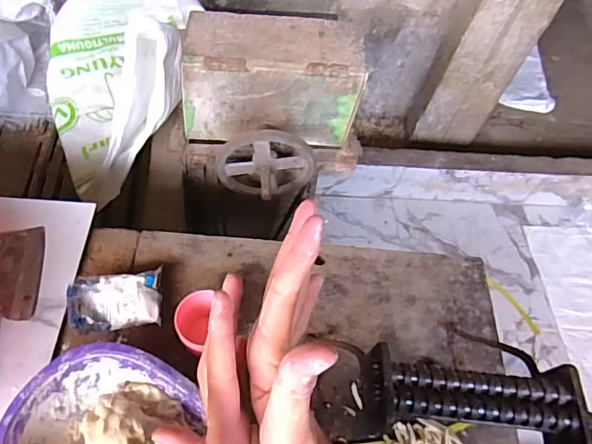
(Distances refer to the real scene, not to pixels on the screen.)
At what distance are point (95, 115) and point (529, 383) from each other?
3.533 ft

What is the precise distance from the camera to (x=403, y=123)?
86.07 inches

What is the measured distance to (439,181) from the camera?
1872mm

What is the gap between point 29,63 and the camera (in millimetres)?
1398

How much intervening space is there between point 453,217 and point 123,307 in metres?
1.511

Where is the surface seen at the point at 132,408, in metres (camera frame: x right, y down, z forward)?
(-0.193, 0.218, 0.582)

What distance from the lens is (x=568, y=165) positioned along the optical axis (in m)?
1.893

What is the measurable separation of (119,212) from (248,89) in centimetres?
50.3

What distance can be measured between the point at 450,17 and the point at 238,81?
1.121 meters

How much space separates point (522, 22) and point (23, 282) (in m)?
1.621

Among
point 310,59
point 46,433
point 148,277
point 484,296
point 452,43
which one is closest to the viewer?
point 46,433

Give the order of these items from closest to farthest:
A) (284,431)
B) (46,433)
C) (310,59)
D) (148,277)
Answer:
(284,431) → (46,433) → (148,277) → (310,59)

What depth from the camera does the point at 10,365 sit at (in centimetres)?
62.6

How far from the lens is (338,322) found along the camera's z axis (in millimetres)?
730

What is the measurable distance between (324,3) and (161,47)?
83.4 centimetres

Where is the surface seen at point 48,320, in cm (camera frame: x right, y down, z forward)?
(-34.0, 13.4, 66.7)

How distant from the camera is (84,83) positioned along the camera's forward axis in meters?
1.205

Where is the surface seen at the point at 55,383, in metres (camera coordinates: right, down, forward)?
(-0.288, 0.193, 0.585)

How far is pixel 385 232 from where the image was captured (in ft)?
6.050

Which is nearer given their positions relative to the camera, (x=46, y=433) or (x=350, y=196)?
(x=46, y=433)

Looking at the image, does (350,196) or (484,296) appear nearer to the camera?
(484,296)

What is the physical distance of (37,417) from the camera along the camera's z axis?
1.896 ft

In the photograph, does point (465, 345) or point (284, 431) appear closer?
point (284, 431)
